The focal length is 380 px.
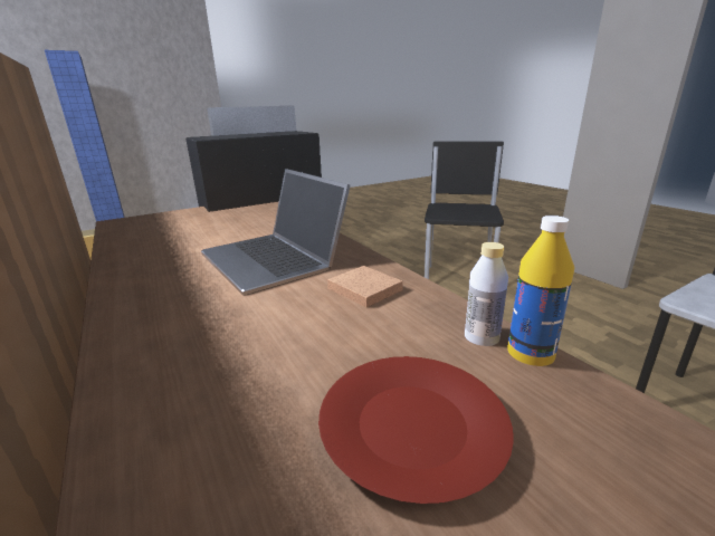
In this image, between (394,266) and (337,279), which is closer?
(337,279)

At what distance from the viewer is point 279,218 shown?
3.454 ft

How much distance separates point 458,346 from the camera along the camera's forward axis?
1.910ft

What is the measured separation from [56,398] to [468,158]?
230.9cm

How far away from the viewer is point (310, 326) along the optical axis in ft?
2.119

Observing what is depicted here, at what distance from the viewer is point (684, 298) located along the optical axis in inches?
49.59

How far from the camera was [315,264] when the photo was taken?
86.6 centimetres

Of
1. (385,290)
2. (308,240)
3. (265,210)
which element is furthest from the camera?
(265,210)

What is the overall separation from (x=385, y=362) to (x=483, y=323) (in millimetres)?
161

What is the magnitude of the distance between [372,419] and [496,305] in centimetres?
24.6

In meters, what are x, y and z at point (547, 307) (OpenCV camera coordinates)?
(0.248, 0.052, 0.499)

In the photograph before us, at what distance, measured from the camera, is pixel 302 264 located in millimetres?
870

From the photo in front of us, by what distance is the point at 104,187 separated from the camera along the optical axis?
2.439 m

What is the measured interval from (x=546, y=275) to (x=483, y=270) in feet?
0.286

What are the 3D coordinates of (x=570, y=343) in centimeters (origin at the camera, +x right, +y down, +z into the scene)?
(101.7, 36.0, 182.8)

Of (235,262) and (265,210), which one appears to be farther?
(265,210)

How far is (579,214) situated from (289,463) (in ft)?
8.532

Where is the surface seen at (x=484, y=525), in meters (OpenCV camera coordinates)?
(0.111, 0.226, 0.336)

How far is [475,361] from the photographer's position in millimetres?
549

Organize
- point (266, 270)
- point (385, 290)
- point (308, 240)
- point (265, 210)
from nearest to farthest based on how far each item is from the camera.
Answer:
point (385, 290)
point (266, 270)
point (308, 240)
point (265, 210)

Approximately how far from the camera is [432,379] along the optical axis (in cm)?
50.1

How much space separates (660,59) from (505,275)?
2181 mm
